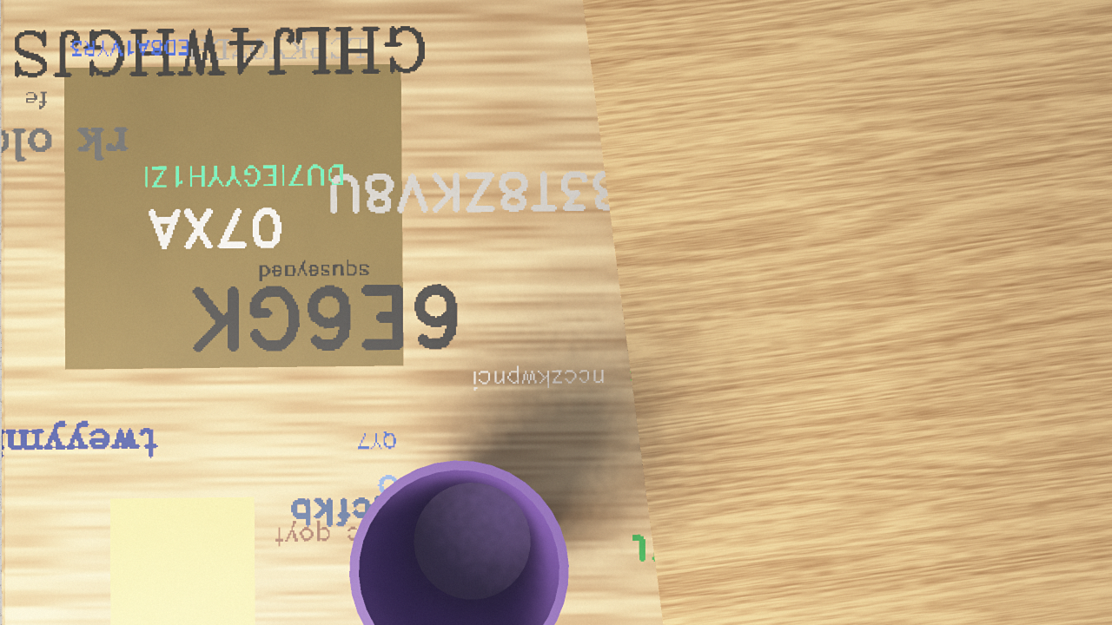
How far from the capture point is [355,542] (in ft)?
1.569

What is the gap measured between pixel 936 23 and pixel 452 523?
0.256 meters

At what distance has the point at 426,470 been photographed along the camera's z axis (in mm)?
479

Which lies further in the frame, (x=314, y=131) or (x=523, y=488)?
(x=314, y=131)

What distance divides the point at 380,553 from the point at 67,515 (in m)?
0.132

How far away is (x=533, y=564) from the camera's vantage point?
0.536 m

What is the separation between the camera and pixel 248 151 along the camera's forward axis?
0.560 metres

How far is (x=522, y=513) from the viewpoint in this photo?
1.813ft

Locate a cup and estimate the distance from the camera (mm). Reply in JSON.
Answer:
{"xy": [459, 551], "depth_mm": 552}

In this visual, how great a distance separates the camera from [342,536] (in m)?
0.557

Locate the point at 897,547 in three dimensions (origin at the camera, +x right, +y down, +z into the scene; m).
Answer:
(0.125, 0.086, 0.556)

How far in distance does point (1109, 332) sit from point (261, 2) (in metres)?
0.336

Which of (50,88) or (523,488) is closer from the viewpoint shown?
(523,488)

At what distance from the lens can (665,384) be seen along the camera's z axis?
1.829ft

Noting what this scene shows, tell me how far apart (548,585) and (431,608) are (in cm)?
5.5

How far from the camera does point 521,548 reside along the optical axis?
55.2 cm

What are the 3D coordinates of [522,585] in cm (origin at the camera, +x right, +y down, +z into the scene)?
(-1.2, 9.7, 53.8)
